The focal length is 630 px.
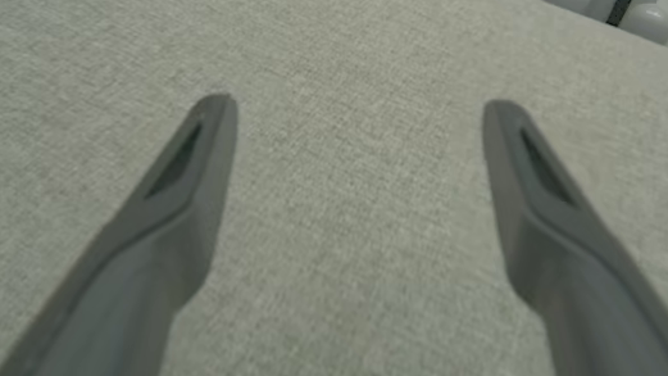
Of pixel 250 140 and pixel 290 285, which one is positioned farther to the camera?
pixel 250 140

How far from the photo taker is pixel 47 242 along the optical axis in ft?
0.474

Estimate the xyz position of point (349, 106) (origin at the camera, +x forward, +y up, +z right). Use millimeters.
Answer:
(187, 24, 4)

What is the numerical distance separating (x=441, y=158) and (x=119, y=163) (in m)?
0.085

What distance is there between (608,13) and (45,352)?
0.553 m

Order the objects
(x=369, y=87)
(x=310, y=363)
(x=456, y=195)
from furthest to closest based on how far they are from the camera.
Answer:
(x=369, y=87) > (x=456, y=195) > (x=310, y=363)

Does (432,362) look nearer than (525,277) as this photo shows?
No

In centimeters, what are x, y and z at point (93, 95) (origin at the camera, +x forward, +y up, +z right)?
(17.7, 2.6, -6.7)

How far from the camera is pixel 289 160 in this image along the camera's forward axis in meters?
0.168

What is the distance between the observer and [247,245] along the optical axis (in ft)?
0.493

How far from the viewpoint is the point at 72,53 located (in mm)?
188

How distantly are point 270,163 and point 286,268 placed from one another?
32 mm

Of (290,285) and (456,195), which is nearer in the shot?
(290,285)

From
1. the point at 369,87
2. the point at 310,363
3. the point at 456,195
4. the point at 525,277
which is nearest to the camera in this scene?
the point at 525,277

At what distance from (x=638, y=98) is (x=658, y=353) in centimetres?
17.7

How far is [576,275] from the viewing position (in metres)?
0.074

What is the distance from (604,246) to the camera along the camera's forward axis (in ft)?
0.248

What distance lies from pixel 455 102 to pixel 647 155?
0.062 m

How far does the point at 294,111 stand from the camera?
7.17 inches

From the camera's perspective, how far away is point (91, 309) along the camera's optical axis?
72 millimetres

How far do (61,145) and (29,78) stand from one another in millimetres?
30

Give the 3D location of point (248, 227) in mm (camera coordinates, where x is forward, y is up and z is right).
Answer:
(153, -9, -20)

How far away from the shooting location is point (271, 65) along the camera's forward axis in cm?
19.5
